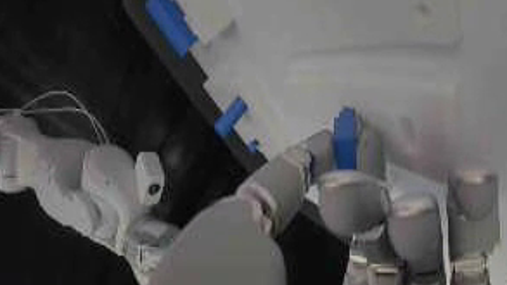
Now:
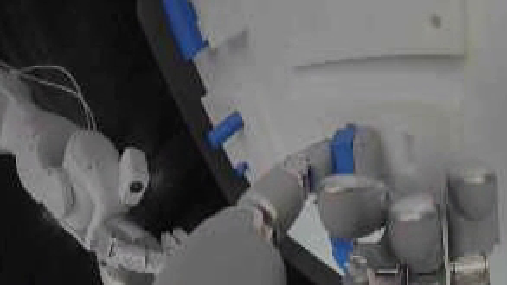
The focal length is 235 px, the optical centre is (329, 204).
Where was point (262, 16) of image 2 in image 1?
[247, 8]
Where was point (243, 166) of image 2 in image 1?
[254, 143]
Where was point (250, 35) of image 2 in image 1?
[238, 26]
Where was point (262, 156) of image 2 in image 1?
[270, 134]
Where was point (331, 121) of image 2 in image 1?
[332, 104]
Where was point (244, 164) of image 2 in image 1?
[255, 141]
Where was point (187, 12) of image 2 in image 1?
[173, 12]
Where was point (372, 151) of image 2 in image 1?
[373, 137]
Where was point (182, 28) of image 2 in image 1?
[171, 30]
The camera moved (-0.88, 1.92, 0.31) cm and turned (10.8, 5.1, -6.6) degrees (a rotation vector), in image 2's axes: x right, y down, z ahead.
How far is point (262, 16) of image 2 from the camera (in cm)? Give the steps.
In image 1: (247, 8)
Lens distortion: too large to triangulate
Depth by eye ≈ 13.6 cm
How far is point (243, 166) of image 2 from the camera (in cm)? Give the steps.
In image 1: (254, 143)
Lens distortion: too large to triangulate
Depth by eye ≈ 28.8 cm
